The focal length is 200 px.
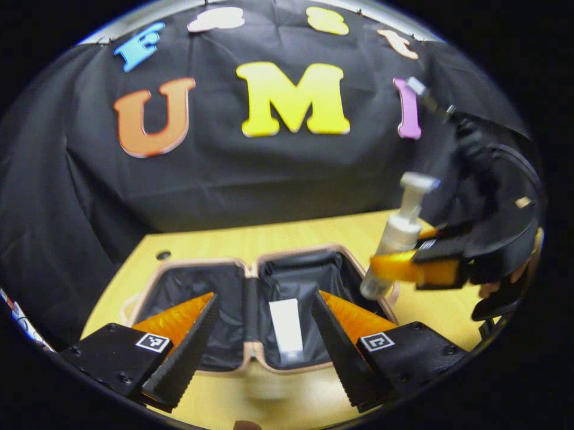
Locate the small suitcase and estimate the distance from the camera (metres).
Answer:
[200,262], 0.381 metres

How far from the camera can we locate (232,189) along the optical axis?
566 mm

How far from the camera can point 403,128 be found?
548mm

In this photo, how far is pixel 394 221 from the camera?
7.88 inches

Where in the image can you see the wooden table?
(246, 239)

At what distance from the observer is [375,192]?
0.670 meters

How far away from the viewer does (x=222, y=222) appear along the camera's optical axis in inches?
24.23

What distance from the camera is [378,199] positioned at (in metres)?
0.689

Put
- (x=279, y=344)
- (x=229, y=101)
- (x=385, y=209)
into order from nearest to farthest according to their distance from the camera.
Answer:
(x=279, y=344) < (x=229, y=101) < (x=385, y=209)

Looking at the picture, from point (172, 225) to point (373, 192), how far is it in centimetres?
75.5

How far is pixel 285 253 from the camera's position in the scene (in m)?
0.431

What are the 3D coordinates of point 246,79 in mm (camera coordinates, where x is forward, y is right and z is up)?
(407, -106, 452)

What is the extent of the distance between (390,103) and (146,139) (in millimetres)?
847

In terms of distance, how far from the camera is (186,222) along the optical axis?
0.586 meters

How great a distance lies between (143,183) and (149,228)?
0.200 metres

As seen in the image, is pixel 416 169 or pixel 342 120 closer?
pixel 342 120

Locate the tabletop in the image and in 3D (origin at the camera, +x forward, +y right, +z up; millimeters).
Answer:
(163, 254), at (466, -365, -135)

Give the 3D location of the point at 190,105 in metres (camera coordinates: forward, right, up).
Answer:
(0.423, -0.279, 0.378)

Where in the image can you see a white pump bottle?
[396,239]

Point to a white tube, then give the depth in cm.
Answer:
(287,325), 29.1 cm

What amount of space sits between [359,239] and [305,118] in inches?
17.97
